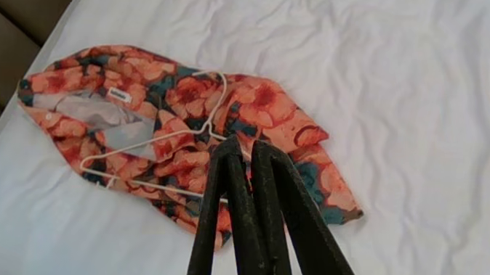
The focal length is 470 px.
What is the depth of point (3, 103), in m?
1.279
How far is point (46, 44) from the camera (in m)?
0.968
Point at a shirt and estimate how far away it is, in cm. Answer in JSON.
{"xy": [182, 128], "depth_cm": 78.9}
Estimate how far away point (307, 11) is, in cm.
84.0
